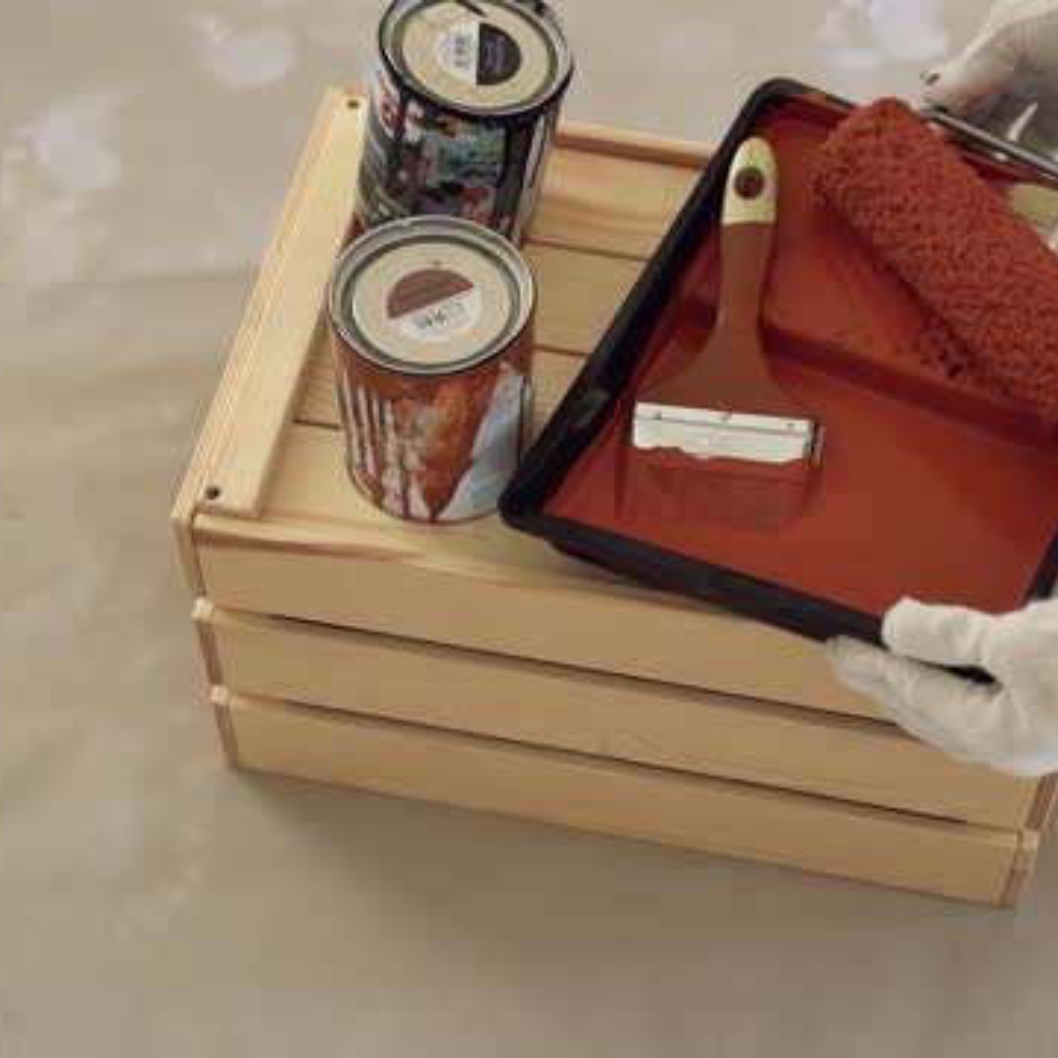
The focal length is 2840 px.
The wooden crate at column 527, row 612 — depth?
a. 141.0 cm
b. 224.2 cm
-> a.
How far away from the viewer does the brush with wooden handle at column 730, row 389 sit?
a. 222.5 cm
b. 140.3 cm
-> b.
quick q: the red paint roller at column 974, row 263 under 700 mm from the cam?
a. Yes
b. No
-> b.
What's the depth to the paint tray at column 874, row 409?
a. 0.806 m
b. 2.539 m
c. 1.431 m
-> c.
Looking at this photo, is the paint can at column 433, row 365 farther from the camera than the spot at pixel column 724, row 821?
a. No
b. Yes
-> a.
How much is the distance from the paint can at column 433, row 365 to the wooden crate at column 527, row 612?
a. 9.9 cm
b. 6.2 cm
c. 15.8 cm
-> c.
